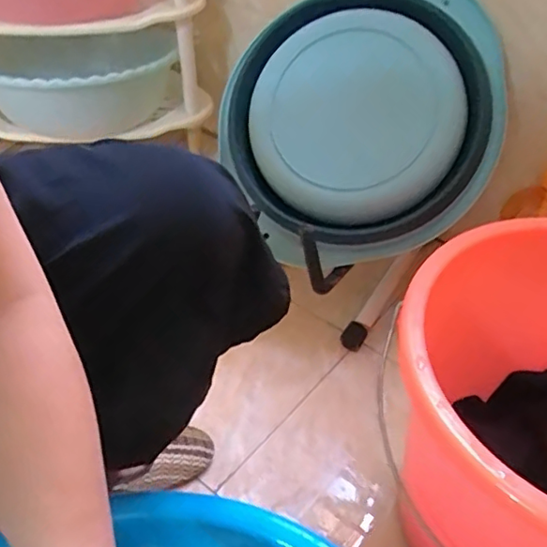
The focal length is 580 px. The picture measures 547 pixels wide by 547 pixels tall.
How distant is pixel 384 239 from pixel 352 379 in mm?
191

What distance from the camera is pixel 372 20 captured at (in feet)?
2.488

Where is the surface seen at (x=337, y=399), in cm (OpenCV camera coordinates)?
(8.3, 16.4, 76.0)

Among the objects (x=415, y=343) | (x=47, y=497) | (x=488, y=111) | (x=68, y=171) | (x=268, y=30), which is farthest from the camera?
(x=268, y=30)

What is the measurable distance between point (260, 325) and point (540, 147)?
0.546m

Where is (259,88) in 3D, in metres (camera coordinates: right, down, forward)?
(-0.019, -0.251, 0.796)

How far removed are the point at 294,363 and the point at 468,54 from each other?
1.496ft

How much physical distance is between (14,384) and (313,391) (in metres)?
0.521

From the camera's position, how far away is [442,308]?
61.1 cm

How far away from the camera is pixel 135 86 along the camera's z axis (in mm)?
957

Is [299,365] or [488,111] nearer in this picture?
[488,111]

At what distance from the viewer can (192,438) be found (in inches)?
27.25

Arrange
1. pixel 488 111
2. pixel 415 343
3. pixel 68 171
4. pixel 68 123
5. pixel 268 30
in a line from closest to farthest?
1. pixel 68 171
2. pixel 415 343
3. pixel 488 111
4. pixel 268 30
5. pixel 68 123

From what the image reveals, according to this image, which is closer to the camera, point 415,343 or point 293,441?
point 415,343

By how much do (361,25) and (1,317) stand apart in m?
0.649

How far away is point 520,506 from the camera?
360 mm

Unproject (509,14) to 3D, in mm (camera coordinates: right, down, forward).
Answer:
(303, -333, 749)

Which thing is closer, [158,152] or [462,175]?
[158,152]

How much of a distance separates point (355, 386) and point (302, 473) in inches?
5.57

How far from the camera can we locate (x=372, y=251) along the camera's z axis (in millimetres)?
751

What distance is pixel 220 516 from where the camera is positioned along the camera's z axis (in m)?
0.489

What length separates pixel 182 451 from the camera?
68.2cm

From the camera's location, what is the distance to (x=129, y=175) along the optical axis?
37.4 cm
